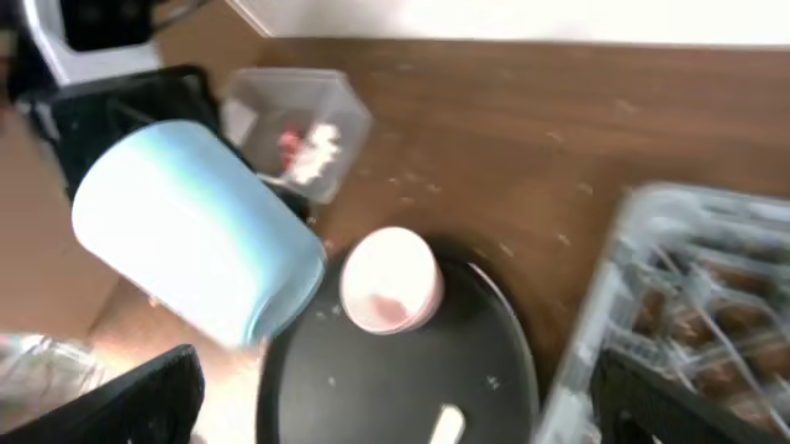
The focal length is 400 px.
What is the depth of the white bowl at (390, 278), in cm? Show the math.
Actual size ≈ 12.2 cm
Edges: (366, 237), (412, 328)
Size in pixels = sqrt((412 - 366)^2 + (328 - 237)^2) = 102 px
Distance = focal length * actual size / size in pixels = 400 * 12.2 / 102 = 47.8 cm
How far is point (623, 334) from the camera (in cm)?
34.0
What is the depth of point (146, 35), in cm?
22.0
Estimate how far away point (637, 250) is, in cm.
33.1
